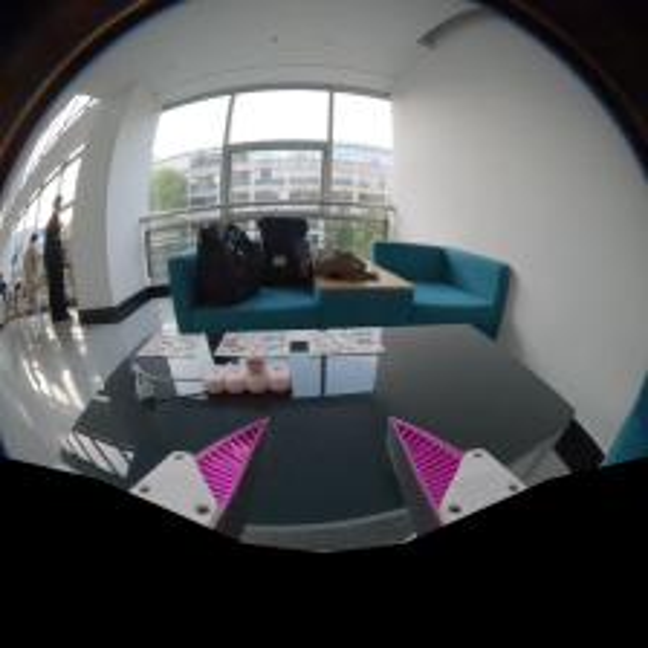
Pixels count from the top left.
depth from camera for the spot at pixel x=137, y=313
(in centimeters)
227.7 cm
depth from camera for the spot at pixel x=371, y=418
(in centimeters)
45.2 cm
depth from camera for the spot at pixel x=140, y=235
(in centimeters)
249.6 cm
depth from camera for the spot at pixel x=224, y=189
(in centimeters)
270.7 cm
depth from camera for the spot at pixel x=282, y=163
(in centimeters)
270.7 cm
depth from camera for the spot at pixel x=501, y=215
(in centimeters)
118.5 cm
